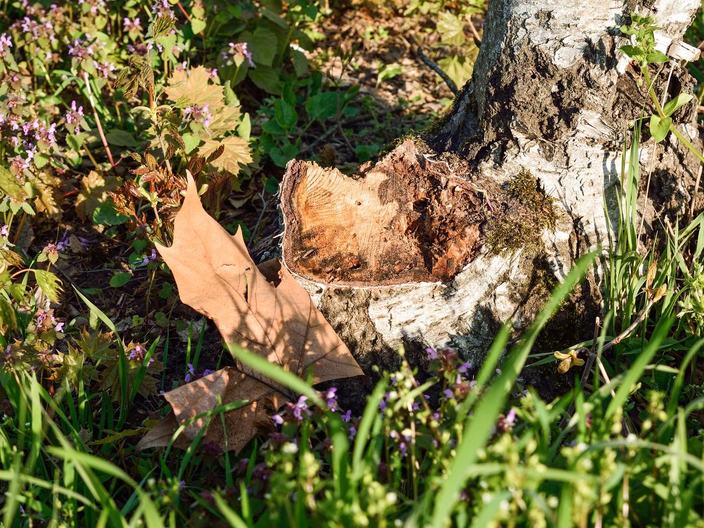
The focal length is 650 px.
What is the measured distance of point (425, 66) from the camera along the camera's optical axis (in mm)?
3887

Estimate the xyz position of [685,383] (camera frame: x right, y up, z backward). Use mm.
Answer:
(1047, -373, -2033)

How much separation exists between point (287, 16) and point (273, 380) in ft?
8.00

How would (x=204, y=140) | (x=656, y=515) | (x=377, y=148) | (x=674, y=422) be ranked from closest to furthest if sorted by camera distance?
(x=656, y=515)
(x=674, y=422)
(x=204, y=140)
(x=377, y=148)

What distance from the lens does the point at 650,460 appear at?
4.43ft

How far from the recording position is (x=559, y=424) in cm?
180

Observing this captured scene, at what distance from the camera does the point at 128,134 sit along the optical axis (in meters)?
2.98

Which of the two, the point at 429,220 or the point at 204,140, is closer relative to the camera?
the point at 429,220

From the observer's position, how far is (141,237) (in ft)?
7.80

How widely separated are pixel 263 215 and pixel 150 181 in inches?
26.4

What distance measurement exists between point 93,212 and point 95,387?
3.04ft

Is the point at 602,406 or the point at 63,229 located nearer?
the point at 602,406

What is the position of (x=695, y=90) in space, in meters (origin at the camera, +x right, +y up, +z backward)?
(1.60, 0.81, -3.03)

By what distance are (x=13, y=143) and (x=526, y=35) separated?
2019mm

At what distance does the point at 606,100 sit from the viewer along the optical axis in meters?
2.00

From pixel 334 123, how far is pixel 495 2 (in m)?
1.41

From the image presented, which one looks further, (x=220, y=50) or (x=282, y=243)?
(x=220, y=50)

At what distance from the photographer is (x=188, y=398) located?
1.71 metres

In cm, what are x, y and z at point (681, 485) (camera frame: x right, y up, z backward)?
(64, -43, -126)

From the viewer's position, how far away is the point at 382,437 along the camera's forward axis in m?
1.53

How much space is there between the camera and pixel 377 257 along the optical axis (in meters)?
1.95

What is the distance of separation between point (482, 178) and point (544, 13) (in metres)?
0.54

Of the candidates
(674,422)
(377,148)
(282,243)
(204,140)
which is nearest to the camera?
(674,422)
